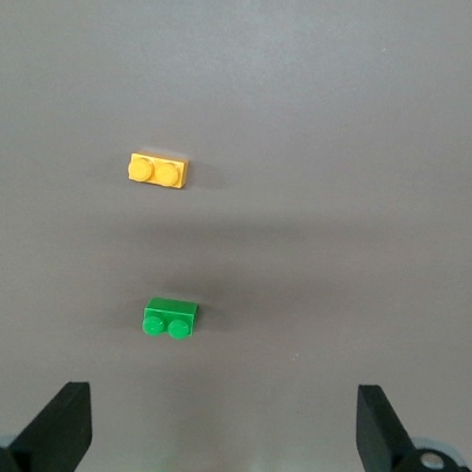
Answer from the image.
[request] Scanning upward from the bottom edge of the image, which of the yellow block at (151, 169) or the green two-stud brick at (172, 316) do you hit first?
A) the yellow block
B) the green two-stud brick
[reply] B
[request] If the image were displayed upside down on a monitor, which of the yellow block at (151, 169) or the green two-stud brick at (172, 316) would a viewer see further down the screen?
A) the yellow block
B) the green two-stud brick
[reply] A
[request] For the yellow block at (151, 169) to come early in a sideways sweep across the picture, which side should the sweep start on, left or right?
A) left
B) right
[reply] A
